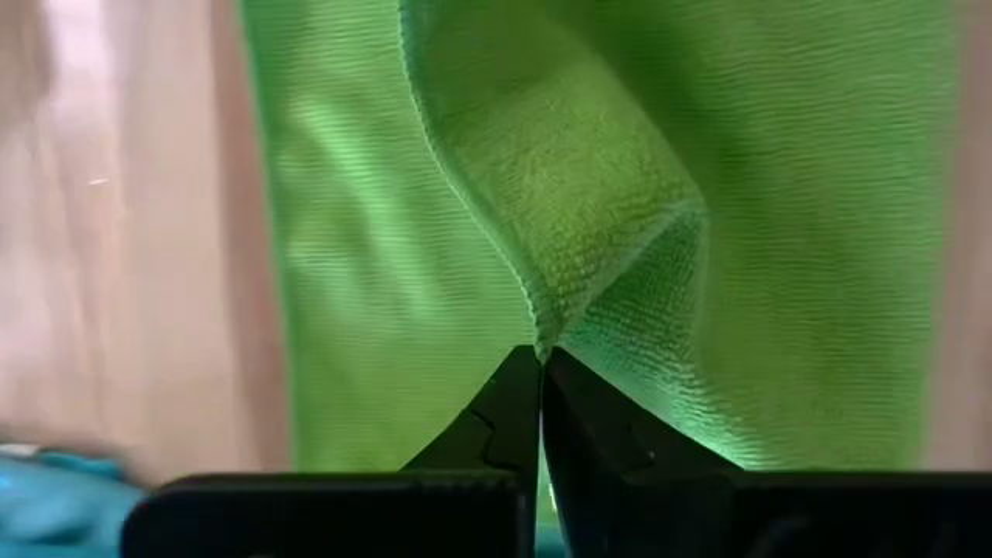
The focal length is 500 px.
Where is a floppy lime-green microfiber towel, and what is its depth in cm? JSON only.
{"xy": [741, 276], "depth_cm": 16.2}
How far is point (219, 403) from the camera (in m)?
0.207
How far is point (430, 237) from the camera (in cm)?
17.8
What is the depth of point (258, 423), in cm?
20.6
